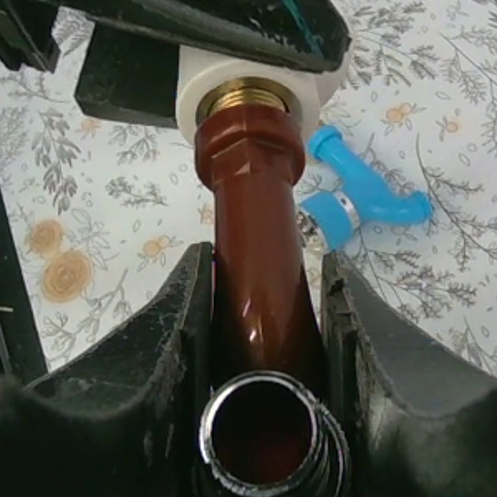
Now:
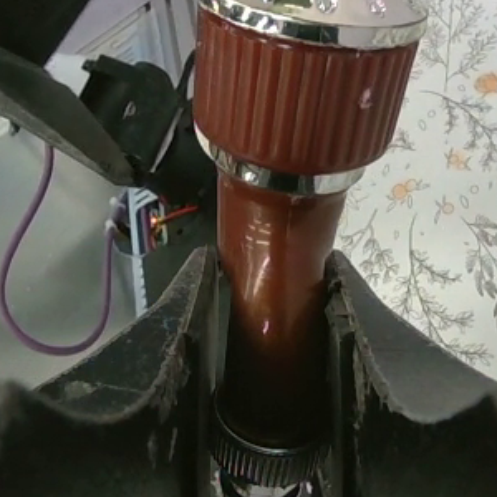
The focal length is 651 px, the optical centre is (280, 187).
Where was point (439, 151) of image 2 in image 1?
[192, 206]
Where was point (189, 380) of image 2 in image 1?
on the gripper
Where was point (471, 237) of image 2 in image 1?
hidden
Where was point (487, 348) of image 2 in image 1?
hidden
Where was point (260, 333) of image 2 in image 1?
moved
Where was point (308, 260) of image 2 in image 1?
moved
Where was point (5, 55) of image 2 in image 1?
out of view
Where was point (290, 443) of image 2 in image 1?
moved
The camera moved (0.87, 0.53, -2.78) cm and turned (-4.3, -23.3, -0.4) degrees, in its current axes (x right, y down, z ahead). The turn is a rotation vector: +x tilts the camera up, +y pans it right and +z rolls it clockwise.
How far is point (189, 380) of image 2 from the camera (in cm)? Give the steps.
Same point in image 1: it moves with the camera, so can't triangulate
Depth by eye ≈ 8.4 cm
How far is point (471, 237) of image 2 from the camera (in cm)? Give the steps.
Same point in image 1: hidden, so can't triangulate
Depth by eye ≈ 44.3 cm
